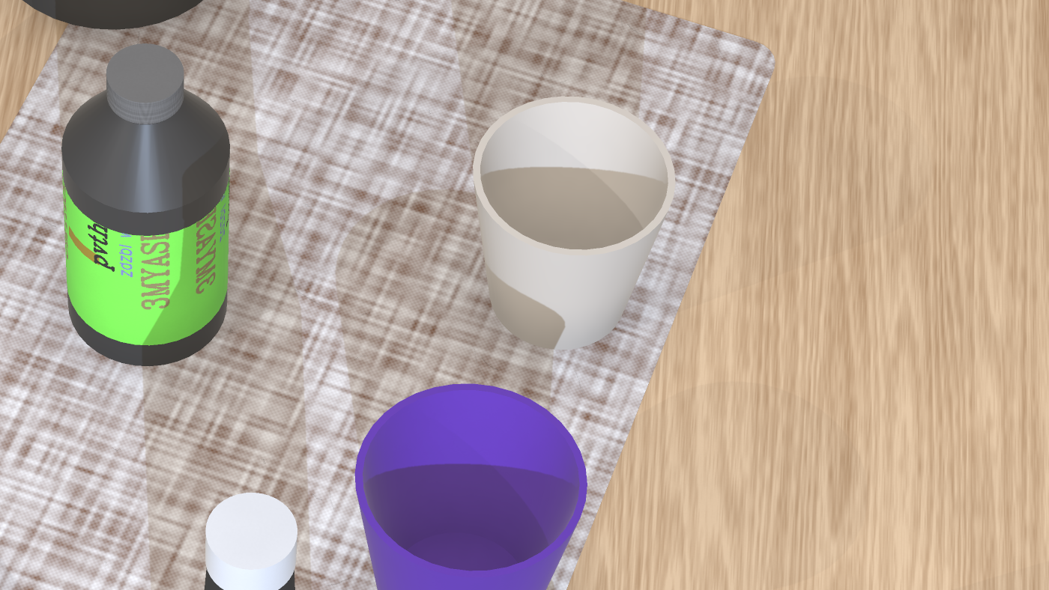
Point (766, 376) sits 5.0 feet from the camera.
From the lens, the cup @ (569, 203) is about 5.1 feet away.
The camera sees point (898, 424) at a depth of 5.0 feet.
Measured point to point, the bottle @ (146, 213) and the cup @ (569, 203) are 0.7 feet apart.
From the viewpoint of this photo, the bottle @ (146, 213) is 4.7 feet away.
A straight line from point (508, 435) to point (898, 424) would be 0.6 feet long.
